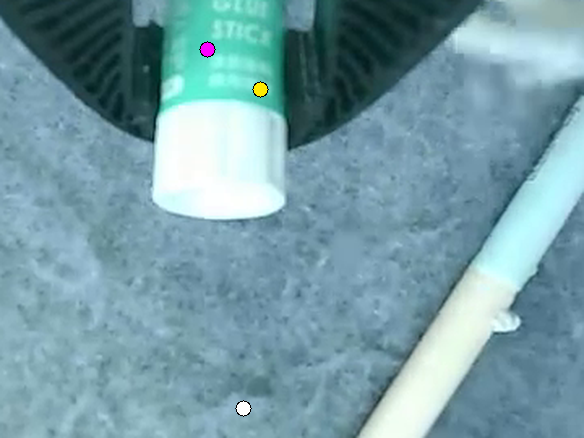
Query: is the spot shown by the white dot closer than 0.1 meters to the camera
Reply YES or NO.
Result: NO
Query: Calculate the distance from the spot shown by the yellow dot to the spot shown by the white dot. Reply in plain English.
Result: The spot shown by the yellow dot and the spot shown by the white dot sit about 0.085 meters from each other.
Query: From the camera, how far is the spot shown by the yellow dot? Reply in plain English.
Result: The z-distance from the camera to the spot shown by the yellow dot is 0.117 meters.
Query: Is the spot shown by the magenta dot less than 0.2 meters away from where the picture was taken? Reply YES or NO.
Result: YES
